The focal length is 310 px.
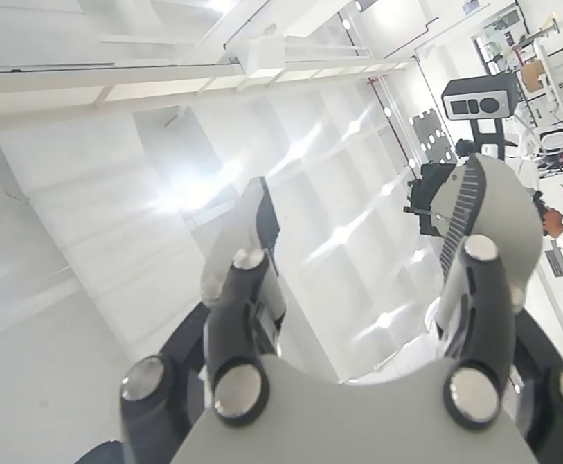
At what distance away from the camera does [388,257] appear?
7011 millimetres

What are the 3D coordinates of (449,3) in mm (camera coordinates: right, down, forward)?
(3286, -4568, 4864)

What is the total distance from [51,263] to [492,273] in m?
5.66

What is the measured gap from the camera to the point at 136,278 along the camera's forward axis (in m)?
5.32

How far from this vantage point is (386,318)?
6935mm

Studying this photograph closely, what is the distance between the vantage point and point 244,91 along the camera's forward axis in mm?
6078

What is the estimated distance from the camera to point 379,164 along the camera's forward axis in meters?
7.01

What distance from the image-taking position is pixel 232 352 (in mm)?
76

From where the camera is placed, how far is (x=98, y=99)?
478.4 centimetres

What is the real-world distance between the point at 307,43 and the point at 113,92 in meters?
3.78

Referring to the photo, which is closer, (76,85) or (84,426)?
(76,85)

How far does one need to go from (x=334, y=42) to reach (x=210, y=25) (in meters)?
2.88

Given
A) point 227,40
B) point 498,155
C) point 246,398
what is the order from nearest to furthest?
point 246,398
point 498,155
point 227,40

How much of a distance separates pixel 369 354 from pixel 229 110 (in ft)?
18.61

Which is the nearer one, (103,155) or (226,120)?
(103,155)

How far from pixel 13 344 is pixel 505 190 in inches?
228.09

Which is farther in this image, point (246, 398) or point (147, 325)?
point (147, 325)

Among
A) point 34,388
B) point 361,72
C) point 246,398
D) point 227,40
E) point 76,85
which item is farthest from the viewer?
point 361,72

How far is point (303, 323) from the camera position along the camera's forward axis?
6153 mm

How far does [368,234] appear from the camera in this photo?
6.82 meters

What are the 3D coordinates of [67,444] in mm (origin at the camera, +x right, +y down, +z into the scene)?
(-2432, 2456, 5078)

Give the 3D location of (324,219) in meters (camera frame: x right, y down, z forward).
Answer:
(0.920, -0.278, 6.391)

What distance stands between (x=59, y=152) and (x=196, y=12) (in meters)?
2.85
